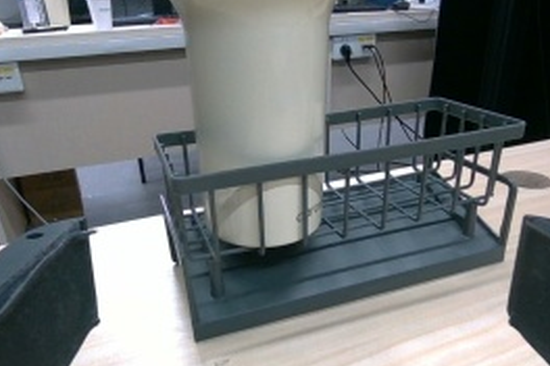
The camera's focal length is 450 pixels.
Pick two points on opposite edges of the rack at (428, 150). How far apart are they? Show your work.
Real size ≈ 13.7 cm
Opposite edges: (336, 113), (361, 296)
Size in pixels = √((361 − 336)² + (296 − 113)²) = 185 px
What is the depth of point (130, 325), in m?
0.285
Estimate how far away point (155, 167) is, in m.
2.429
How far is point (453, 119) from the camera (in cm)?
154.4
